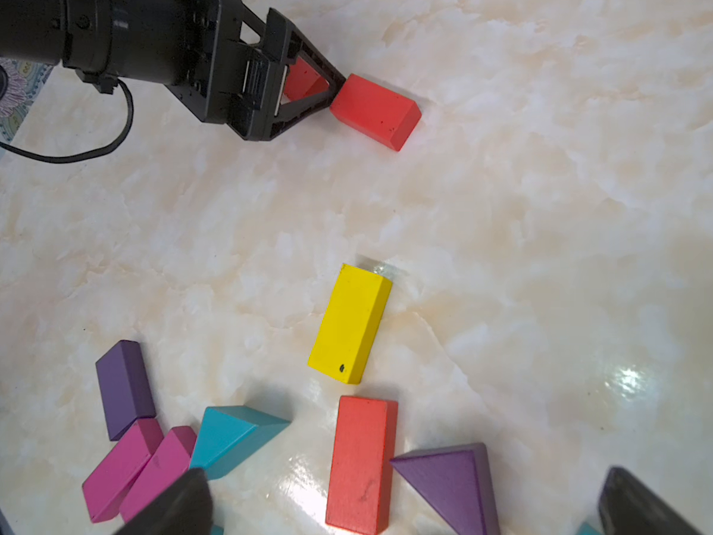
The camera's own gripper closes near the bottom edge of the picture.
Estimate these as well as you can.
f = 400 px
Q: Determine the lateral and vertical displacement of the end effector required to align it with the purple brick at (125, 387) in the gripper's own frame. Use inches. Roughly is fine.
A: Move the gripper 8 in to the left and 4 in down.
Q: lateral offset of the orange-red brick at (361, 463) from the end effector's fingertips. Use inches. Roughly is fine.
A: Roughly 1 in to the left.
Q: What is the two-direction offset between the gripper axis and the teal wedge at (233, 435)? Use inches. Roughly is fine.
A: The alignment correction needed for the teal wedge at (233, 435) in gripper coordinates is 4 in to the left and 4 in down.
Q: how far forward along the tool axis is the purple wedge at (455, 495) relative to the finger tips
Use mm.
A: Close to 51 mm.
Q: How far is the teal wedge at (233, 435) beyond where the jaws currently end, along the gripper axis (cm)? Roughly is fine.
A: 10 cm forward.
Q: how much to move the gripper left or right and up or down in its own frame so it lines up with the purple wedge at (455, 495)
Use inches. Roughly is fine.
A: Aligning the claw with the purple wedge at (455, 495) in the tool frame takes 1 in to the right and 3 in down.
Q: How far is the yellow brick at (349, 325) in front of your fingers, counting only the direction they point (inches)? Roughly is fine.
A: Looks like 5 in.
